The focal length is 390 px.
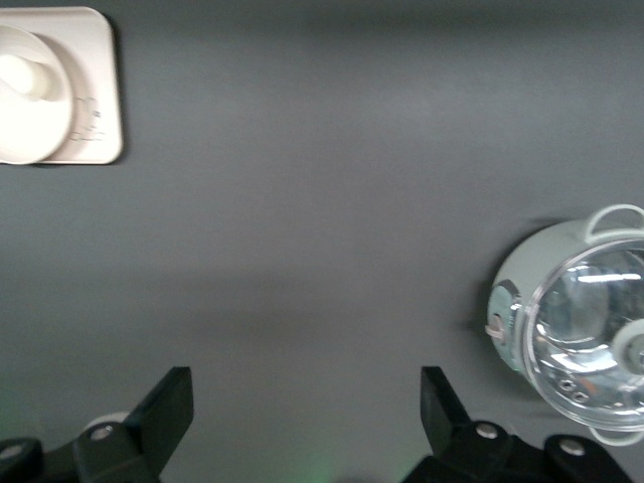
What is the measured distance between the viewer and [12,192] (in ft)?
2.069

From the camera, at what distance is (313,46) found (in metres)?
0.543

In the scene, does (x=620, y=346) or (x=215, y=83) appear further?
(x=215, y=83)

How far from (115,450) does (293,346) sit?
54.8cm

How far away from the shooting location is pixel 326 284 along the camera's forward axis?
610 millimetres

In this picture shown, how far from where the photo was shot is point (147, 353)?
2.176ft

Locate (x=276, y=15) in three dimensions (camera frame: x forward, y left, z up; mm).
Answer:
(540, 68, 318)

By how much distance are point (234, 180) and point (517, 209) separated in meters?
0.419

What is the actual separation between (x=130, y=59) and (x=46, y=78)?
13.5 cm

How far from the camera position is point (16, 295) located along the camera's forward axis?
664mm

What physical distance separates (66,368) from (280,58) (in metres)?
0.638

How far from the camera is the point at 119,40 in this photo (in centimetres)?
56.8

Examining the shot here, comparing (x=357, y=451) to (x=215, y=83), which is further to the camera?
(x=357, y=451)

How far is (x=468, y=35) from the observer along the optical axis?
1.711 ft

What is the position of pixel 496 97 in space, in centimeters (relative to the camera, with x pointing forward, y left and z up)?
(53.3, -23.7, 20.1)

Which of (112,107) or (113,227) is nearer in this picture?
(112,107)

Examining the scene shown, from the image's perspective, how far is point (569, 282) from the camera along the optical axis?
1.810 ft

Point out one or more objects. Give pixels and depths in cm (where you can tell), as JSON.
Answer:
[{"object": "glass-lidded pot", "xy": [580, 323]}, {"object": "tray", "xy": [99, 91], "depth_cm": 58.3}]
